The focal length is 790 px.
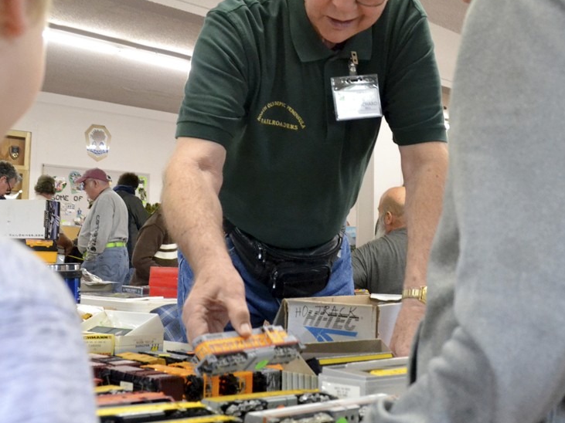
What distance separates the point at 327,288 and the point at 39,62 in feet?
4.72

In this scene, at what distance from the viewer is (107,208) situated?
7.36 m

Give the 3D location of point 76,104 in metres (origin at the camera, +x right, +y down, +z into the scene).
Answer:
(-2.86, -1.50, 11.26)

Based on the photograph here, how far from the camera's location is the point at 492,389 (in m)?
0.62

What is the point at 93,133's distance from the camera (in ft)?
37.8

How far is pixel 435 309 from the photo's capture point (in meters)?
0.77

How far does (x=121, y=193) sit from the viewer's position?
26.1 ft

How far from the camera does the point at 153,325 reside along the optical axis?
1728mm

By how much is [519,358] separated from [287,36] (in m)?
1.36

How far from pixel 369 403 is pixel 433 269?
32cm

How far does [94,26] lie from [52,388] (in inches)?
277

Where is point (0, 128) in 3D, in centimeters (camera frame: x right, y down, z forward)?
(-20, -6, 59)

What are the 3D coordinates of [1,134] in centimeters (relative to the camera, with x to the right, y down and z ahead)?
(-21, -6, 61)

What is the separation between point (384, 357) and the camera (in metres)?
1.38

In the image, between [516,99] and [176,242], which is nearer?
[516,99]

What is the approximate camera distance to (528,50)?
671mm

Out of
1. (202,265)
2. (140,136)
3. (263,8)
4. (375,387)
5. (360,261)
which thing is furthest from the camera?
(140,136)

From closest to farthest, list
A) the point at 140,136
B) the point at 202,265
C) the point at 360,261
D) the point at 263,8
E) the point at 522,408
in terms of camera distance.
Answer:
the point at 522,408 → the point at 202,265 → the point at 263,8 → the point at 360,261 → the point at 140,136

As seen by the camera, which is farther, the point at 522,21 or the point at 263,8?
the point at 263,8

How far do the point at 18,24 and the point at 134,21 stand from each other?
6504 mm

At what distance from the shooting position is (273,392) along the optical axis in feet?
3.62

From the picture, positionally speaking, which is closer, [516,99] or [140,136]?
[516,99]

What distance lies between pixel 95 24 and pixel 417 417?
6.83 metres
